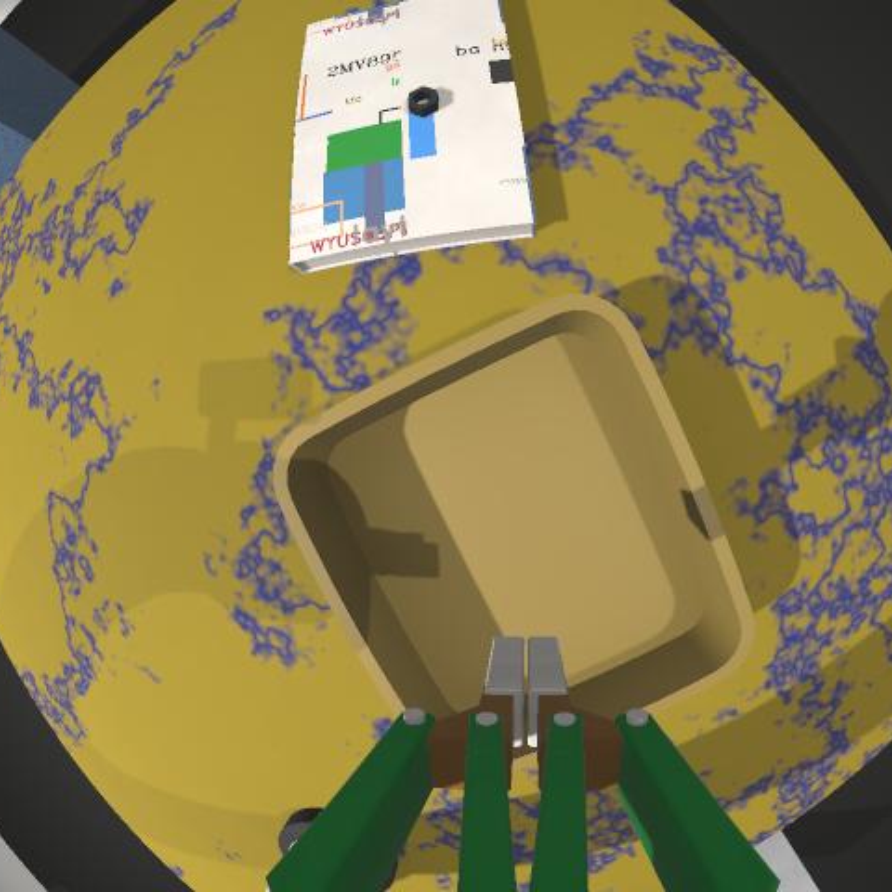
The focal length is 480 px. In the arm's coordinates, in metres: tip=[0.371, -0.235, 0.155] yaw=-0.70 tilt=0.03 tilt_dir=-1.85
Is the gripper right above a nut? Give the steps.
Nut: at (426, 106)
Going straight down, the gripper lands at: (523, 565)
Error right in the image ≈ -0.051 m
Error up in the image ≈ 0.247 m
Image right, in the arm's axes = (cos(yaw), sin(yaw)) = (cos(-0.70), sin(-0.70)) = (0.765, -0.644)
Image up, in the arm's axes = (-sin(yaw), cos(yaw)) = (0.644, 0.765)
Move = error right · image right + error up · image up = -0.051 · (0.765, -0.644) + 0.247 · (0.644, 0.765) = (0.120, 0.222) m
Target = tip + move = (0.371, -0.235) + (0.120, 0.222) = (0.491, -0.013) m
Length of the move = √(0.120² + 0.222²) = 0.252 m
Lined up (within 0.02 m)? 0.252 ≥ 0.02, so no
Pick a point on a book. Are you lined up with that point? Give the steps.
Book: at (394, 155)
Going straight down, the gripper lands at: (523, 565)
Error right in the image ≈ -0.068 m
Error up in the image ≈ 0.221 m
Image right, in the arm's axes = (cos(yaw), sin(yaw)) = (cos(-0.70), sin(-0.70)) = (0.765, -0.644)
Image up, in the arm's axes = (-sin(yaw), cos(yaw)) = (0.644, 0.765)
Move = error right · image right + error up · image up = -0.068 · (0.765, -0.644) + 0.221 · (0.644, 0.765) = (0.090, 0.213) m
Target = tip + move = (0.371, -0.235) + (0.090, 0.213) = (0.461, -0.022) m
Length of the move = √(0.090² + 0.213²) = 0.231 m
Lined up (within 0.02 m)? 0.231 ≥ 0.02, so no
